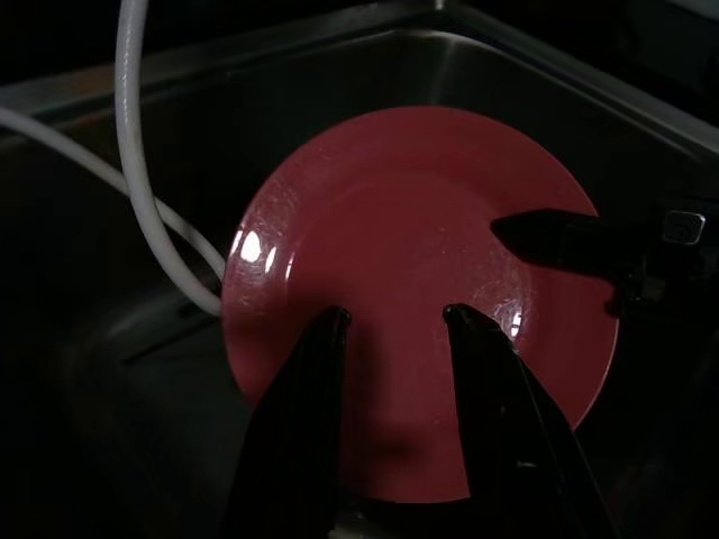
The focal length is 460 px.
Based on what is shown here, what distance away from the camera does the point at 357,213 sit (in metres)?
0.227

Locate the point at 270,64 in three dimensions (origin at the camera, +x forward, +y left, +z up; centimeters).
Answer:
(35.6, 7.2, 15.6)

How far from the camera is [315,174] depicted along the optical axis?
0.739 feet

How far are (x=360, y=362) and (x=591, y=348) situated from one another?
102mm

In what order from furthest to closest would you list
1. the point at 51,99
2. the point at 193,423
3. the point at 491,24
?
the point at 491,24, the point at 193,423, the point at 51,99

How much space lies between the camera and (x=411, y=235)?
224 mm

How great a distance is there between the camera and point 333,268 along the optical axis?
0.735 ft

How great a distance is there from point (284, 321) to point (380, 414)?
0.205 ft

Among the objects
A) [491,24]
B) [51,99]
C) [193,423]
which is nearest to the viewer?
[51,99]

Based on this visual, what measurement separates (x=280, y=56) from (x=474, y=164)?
8.50 inches

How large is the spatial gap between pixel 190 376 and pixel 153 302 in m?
0.071

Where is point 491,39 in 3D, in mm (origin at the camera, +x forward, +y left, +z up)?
(452, -128, 224)

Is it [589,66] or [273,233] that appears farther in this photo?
[589,66]

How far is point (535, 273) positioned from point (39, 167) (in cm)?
28.1

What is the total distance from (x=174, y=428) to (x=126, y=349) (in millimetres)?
76

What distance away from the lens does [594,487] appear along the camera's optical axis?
0.206 ft

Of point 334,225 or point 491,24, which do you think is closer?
point 334,225

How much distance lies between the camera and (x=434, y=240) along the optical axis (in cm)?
22.3

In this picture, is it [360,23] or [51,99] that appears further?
[360,23]

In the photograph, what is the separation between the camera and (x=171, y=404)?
35.0 cm

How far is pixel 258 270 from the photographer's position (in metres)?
0.220

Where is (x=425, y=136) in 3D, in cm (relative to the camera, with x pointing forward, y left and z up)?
(22.4, -3.1, 6.3)

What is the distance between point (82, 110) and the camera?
274 mm
